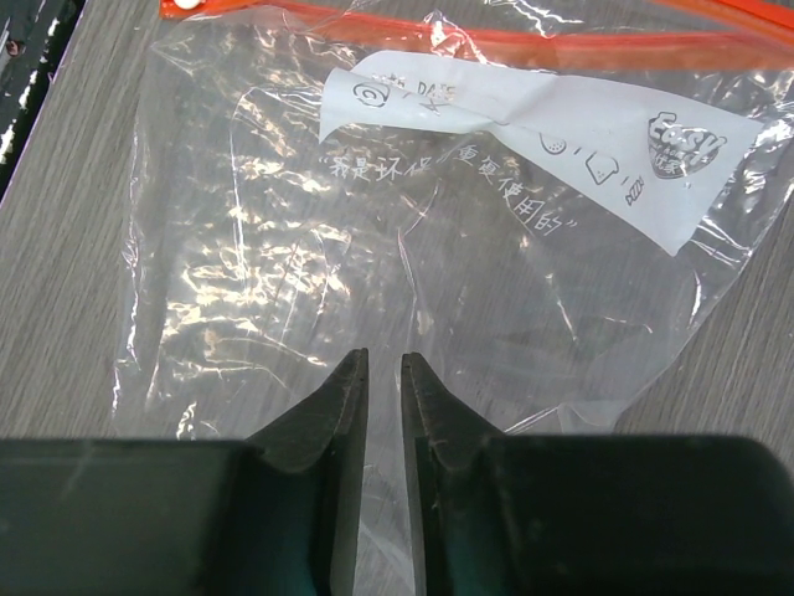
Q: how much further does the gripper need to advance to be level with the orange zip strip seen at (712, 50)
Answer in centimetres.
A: 15.0 cm
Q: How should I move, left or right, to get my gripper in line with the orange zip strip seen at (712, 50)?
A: Right
